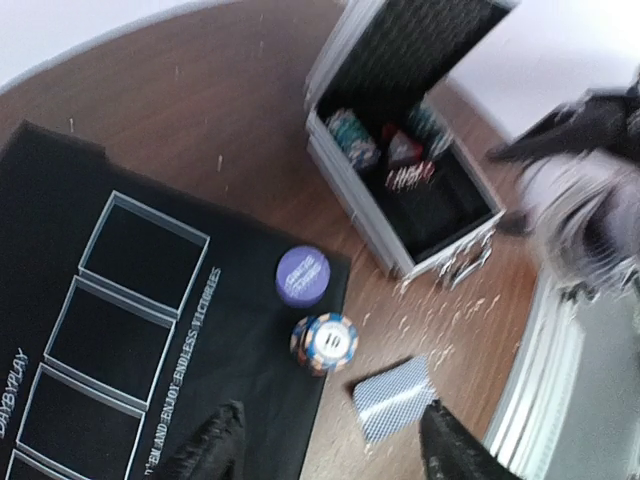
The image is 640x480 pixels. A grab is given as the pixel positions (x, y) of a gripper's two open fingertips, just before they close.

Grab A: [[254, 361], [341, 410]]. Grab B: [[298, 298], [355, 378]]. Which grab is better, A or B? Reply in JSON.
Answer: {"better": "B", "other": "misses"}

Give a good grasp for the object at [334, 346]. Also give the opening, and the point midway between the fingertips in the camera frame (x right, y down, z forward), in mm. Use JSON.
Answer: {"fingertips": [[302, 310], [333, 382]], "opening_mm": 66, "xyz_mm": [-10, 80, 269]}

